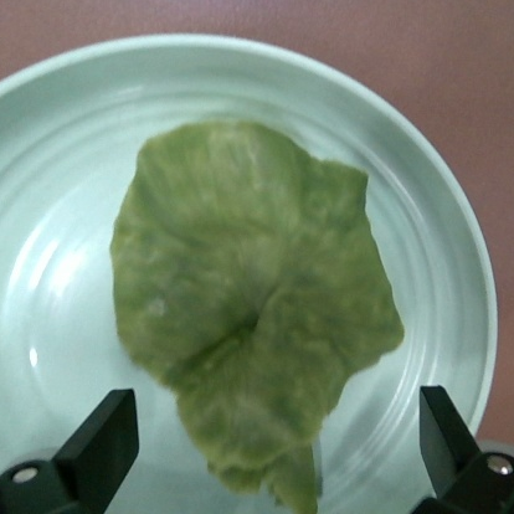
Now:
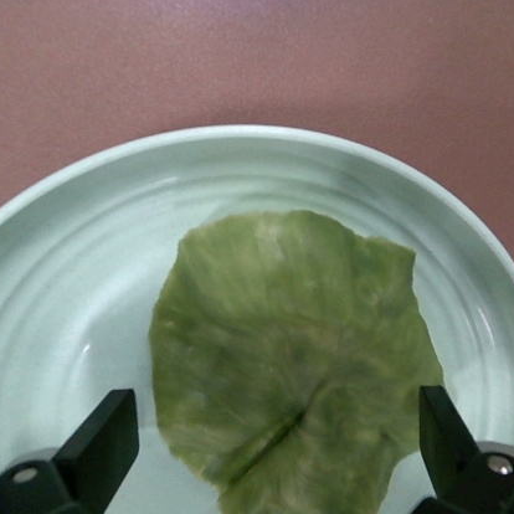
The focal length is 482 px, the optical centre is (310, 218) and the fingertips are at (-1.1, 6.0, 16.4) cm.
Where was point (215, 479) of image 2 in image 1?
[173, 384]
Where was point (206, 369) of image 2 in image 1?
[165, 279]
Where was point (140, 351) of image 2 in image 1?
[102, 263]
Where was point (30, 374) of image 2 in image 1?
out of view
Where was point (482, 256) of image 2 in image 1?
[432, 181]
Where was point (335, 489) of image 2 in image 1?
[285, 391]
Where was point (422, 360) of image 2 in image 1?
[370, 274]
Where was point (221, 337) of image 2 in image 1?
[177, 247]
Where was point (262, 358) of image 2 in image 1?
[216, 266]
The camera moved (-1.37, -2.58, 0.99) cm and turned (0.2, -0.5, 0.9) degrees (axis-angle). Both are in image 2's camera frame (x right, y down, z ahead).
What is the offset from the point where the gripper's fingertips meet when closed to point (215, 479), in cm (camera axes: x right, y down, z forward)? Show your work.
Match in image 1: (173, 384)
Lens distortion: small
With the camera's turn undone = (173, 384) rotated by (-0.2, 0.5, -0.9) degrees = (180, 388)
Shift in y = 388 - 479 = -91 px
Pixels from centre = 388 - 218 = 170 px
Depth = (focal length * move down - pixels from centre * move ahead) / shift = (482 * (-2.58) - 170 * 0.99) / (-91) = (-1243.56 - 168.3) / (-91) = -1411.86 / (-91) = 15.5 cm
Right of the camera = (x - centre x) * depth / focal length = (215 - 310) * 15.5 / 482 = -3.1 cm
Down from the camera = (y - centre y) * depth / focal length = (479 - 218) * 15.5 / 482 = 8.4 cm
Offset = (right, down, depth) - fingertips = (-3.1, 8.4, 15.5) - (-1.1, 6.0, 16.4) = (-2.0, 2.4, -0.9) cm
Between the fingers? no
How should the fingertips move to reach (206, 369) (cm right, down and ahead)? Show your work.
Match in image 1: (165, 279)
Lens distortion: small
With the camera's turn undone = (165, 279) rotated by (-0.2, 0.5, -0.9) degrees = (170, 283)
Shift in y = 283 - 369 = -86 px
Pixels from centre = 283 - 218 = 65 px
Depth = (focal length * move down - pixels from centre * move ahead) / shift = (482 * (-2.58) - 65 * 0.99) / (-86) = (-1243.56 - 64.35) / (-86) = -1307.91 / (-86) = 15.2 cm
Right of the camera = (x - centre x) * depth / focal length = (206 - 310) * 15.2 / 482 = -3.3 cm
Down from the camera = (y - centre y) * depth / focal length = (369 - 218) * 15.2 / 482 = 4.8 cm
Offset = (right, down, depth) - fingertips = (-3.3, 4.8, 15.2) - (-1.1, 6.0, 16.4) = (-2.2, -1.2, -1.2) cm
Between the fingers? maybe
